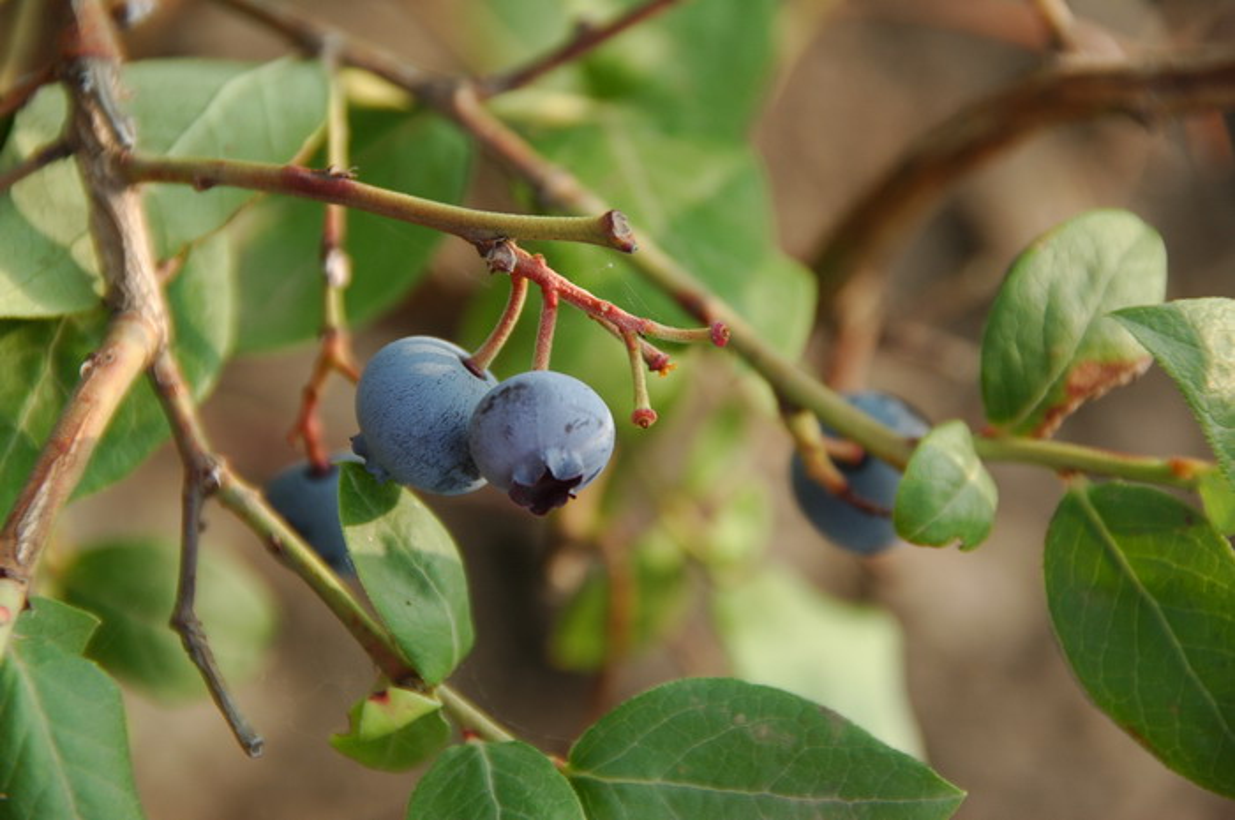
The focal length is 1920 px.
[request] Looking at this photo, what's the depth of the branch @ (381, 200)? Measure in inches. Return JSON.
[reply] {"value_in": 6.3}
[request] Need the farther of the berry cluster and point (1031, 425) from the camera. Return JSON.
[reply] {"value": "point (1031, 425)"}
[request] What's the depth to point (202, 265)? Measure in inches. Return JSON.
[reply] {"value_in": 8.2}
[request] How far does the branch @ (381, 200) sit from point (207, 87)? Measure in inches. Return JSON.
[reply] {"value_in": 2.0}
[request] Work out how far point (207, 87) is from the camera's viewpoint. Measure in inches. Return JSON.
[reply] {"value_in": 7.9}
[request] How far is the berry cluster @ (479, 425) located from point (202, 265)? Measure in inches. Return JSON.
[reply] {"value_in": 2.3}
